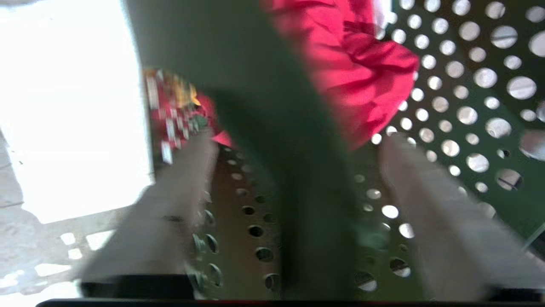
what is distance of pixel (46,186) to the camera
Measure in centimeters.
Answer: 39.9 centimeters
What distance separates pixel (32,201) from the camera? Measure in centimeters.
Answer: 40.1 centimeters
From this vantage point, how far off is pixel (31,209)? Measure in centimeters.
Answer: 40.6 centimeters
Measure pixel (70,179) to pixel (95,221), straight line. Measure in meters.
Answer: 0.086 meters
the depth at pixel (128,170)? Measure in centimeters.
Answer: 43.3 centimeters
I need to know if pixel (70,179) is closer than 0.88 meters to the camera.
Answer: Yes
